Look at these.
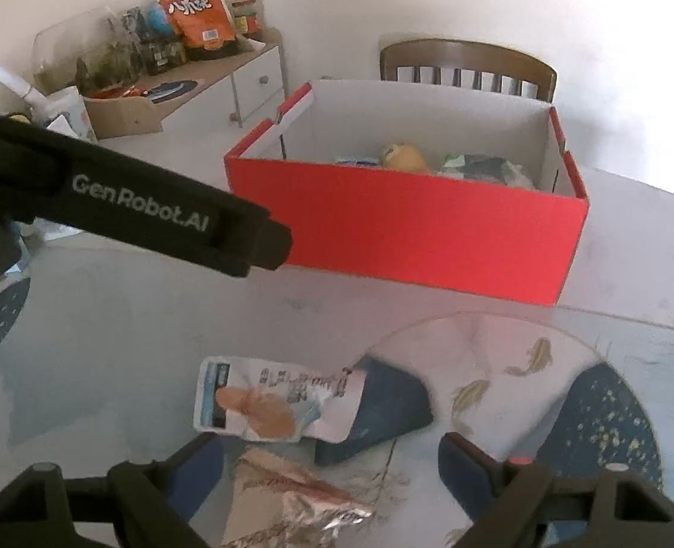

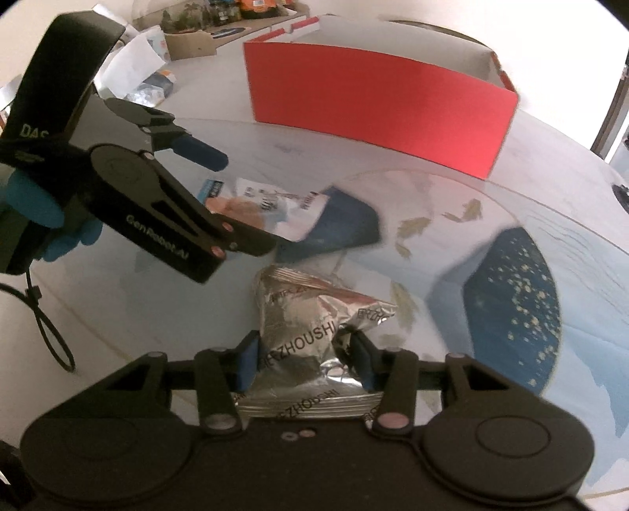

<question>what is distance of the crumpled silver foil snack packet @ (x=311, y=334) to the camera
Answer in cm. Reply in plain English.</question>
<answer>I'd estimate 12.2cm.</answer>
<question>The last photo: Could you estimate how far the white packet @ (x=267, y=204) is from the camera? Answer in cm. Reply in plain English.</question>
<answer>22.4cm, roughly.</answer>
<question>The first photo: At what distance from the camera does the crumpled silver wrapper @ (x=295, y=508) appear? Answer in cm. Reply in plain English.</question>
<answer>That's 19.6cm.</answer>
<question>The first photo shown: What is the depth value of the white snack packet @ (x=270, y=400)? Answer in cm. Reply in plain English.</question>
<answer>Around 27.6cm.</answer>
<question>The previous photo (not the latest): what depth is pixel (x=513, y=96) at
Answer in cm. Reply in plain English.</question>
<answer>I'd say 42.8cm.</answer>
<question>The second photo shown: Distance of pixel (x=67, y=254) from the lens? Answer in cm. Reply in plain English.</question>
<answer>Close to 23.2cm.</answer>
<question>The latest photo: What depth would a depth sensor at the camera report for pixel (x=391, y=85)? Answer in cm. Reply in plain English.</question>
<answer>The depth is 22.2cm.</answer>
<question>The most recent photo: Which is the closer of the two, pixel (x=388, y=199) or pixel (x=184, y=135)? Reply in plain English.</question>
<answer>Pixel (x=184, y=135) is nearer.</answer>
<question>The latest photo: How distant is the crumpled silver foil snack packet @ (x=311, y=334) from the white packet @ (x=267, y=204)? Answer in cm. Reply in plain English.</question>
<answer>About 13.2cm, straight-line.</answer>
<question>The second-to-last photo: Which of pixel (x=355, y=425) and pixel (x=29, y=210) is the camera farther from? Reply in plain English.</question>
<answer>Looks like pixel (x=355, y=425).</answer>
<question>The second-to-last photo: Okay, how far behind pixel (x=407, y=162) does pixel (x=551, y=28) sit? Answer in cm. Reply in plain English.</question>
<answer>Around 47.5cm deeper.</answer>
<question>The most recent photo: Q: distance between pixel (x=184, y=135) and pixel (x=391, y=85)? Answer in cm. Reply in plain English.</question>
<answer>The distance is about 18.7cm.</answer>
